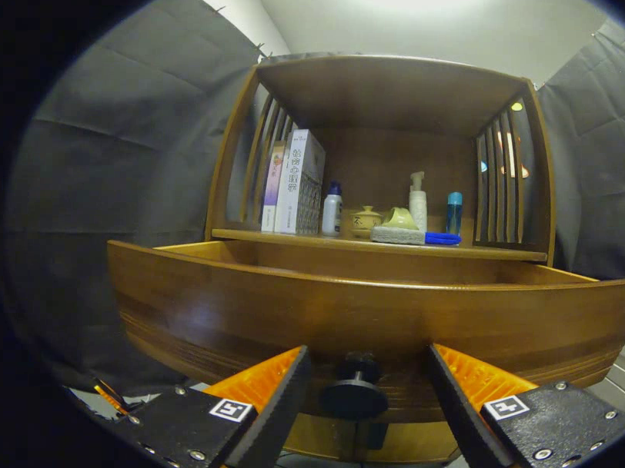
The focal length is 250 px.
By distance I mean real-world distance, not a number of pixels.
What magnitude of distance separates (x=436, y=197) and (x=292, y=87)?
0.49m

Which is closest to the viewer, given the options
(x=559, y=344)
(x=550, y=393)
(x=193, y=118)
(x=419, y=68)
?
(x=550, y=393)

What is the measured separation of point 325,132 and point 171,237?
713mm

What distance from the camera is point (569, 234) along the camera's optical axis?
64.3 cm

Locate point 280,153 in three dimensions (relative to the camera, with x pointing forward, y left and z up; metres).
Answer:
(0.548, 0.080, 0.209)

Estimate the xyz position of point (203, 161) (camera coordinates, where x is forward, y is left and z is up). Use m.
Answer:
(1.004, 0.496, 0.360)

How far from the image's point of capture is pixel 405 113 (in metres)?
0.53

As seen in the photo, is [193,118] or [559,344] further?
[193,118]

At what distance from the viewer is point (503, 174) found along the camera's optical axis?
420mm

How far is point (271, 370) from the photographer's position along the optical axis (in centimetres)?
11.6

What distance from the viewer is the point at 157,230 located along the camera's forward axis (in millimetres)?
835

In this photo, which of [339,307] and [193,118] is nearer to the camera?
[339,307]

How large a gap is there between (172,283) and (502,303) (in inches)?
9.11

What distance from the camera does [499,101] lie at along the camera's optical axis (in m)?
0.35

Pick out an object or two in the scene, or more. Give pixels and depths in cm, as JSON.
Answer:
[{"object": "white pump bottle", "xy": [417, 204], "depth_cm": 54.6}, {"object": "small lidded pot", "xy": [366, 221], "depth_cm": 54.0}, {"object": "wooden drawer", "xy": [376, 317], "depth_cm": 13.5}, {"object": "blue tube", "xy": [453, 212], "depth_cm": 51.1}, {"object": "small white bottle", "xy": [332, 211], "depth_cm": 54.5}, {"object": "black round knob", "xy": [353, 393], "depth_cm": 10.2}]

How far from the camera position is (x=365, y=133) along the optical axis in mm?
667

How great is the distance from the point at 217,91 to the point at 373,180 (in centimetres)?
102.6

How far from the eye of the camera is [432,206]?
612 mm
